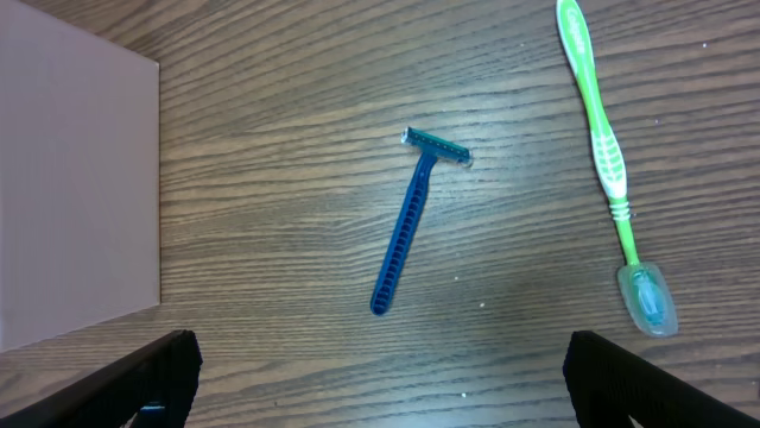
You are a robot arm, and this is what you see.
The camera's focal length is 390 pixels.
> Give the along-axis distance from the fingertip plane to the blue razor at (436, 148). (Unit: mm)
152 millimeters.
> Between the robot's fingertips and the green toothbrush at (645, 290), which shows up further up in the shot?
The green toothbrush at (645, 290).
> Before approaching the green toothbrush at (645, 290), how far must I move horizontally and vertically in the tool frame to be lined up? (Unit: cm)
13.3 centimeters right and 4.3 centimeters down.
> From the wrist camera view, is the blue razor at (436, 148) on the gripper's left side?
No.
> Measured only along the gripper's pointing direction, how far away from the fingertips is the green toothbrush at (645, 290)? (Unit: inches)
3.4 inches.
